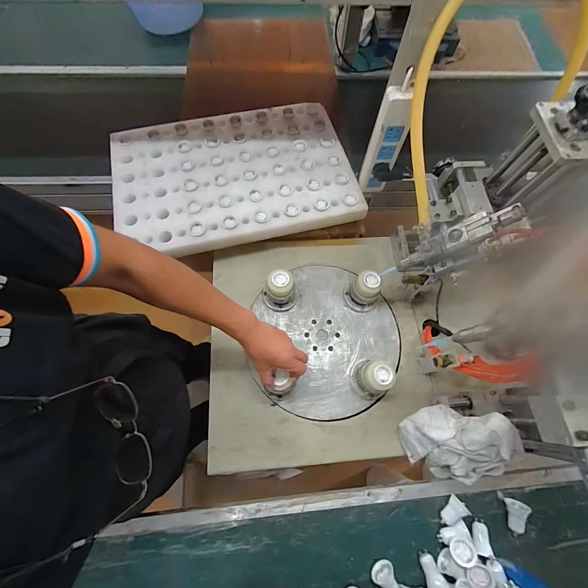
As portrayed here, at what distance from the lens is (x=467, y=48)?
3.376 feet

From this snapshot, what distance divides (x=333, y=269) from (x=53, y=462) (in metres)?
0.59

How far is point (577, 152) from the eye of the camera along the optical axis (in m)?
0.39

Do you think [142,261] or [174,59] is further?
[174,59]

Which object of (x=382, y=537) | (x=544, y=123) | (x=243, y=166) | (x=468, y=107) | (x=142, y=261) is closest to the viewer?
(x=142, y=261)

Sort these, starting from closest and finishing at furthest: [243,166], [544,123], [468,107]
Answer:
[544,123]
[243,166]
[468,107]

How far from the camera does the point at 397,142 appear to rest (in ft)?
1.83

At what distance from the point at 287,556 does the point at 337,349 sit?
358 mm

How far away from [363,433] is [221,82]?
1.05 meters

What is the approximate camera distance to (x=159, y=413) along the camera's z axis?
38.7 centimetres

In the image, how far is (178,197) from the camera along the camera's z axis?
0.64 meters

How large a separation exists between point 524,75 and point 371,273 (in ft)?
3.13

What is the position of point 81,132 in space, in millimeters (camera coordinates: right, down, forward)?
(-739, -561, 975)

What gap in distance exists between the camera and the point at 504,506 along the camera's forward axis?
0.48m

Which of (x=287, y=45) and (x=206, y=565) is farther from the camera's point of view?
(x=287, y=45)

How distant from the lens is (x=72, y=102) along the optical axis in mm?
935

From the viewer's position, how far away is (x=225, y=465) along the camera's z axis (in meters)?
0.53

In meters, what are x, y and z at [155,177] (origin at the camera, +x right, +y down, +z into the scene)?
(-0.327, -0.274, 0.662)

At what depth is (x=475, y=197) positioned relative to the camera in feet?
1.70

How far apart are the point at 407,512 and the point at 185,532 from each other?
1.200ft

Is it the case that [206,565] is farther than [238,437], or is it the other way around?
[238,437]

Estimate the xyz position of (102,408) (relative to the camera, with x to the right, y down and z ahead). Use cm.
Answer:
(-20.4, 12.2, 29.8)

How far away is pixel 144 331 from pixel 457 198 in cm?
60.0
